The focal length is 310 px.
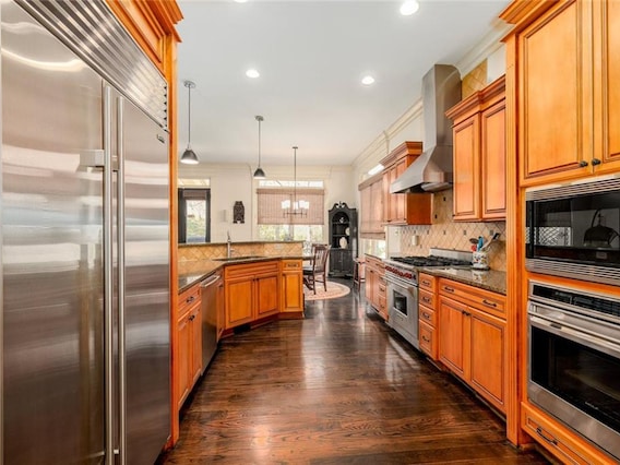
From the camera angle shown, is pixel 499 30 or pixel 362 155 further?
pixel 362 155

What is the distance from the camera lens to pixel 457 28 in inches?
111

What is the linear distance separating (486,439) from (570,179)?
5.34 feet

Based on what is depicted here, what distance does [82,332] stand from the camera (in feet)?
3.34

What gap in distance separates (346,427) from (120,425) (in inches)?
54.2

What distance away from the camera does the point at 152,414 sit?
1554 millimetres

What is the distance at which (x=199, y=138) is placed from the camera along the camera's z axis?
622cm

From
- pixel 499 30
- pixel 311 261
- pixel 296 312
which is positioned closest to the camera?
pixel 499 30

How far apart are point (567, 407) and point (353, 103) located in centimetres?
409

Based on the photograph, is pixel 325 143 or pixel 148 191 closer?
pixel 148 191

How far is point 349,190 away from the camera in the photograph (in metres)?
8.58

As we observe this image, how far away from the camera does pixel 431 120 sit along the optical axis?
3.58 meters

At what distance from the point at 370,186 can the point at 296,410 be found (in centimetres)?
468

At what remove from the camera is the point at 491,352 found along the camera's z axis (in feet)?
6.88

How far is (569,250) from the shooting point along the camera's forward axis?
1.51 m

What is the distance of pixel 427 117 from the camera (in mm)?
3667

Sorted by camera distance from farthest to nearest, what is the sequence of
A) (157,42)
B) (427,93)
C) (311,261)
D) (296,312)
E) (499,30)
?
(311,261), (296,312), (427,93), (499,30), (157,42)

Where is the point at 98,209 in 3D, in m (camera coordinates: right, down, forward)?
(-0.74, -0.08, 1.08)

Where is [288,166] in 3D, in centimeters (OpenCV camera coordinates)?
(-58, -183, 848)

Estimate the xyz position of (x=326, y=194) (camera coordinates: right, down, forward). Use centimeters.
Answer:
(48, -105, 854)

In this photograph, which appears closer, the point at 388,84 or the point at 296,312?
the point at 388,84

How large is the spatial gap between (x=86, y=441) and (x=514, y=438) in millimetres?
2211

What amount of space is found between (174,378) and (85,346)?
0.99 metres
